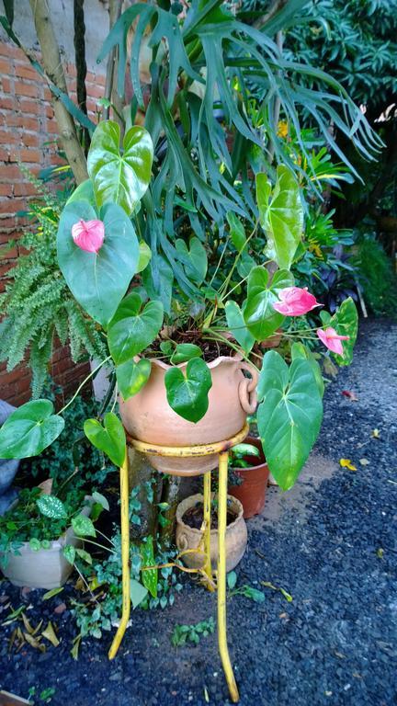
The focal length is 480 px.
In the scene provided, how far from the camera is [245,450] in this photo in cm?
163

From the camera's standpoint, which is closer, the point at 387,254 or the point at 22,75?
the point at 22,75

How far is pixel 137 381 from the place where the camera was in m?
0.92

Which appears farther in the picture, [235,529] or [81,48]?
[235,529]

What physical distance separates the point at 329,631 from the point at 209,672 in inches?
15.6

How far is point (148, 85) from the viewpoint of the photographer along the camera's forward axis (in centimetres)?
118

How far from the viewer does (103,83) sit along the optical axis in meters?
2.38

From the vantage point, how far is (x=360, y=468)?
2.37 metres

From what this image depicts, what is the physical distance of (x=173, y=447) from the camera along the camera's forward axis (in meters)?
1.02

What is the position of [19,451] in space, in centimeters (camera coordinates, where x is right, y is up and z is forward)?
(-34, -19, 91)

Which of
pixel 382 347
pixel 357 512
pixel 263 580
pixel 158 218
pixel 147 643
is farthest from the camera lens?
pixel 382 347

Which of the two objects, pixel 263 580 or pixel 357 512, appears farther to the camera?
pixel 357 512

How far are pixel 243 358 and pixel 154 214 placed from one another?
379 millimetres

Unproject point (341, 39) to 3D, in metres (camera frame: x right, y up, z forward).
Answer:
(0.94, 2.05, 3.17)

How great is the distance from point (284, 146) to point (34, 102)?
110cm

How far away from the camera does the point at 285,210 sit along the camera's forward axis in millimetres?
1006

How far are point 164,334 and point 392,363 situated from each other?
3044mm

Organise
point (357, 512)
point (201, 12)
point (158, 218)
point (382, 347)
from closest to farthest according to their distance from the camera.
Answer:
point (201, 12) < point (158, 218) < point (357, 512) < point (382, 347)

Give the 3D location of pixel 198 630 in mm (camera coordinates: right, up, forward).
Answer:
(1, -802, 1398)

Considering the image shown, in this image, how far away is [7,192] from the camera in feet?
6.14

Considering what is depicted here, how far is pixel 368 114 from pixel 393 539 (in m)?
4.08

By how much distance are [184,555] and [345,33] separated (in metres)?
3.37

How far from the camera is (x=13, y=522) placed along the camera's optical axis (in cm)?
148
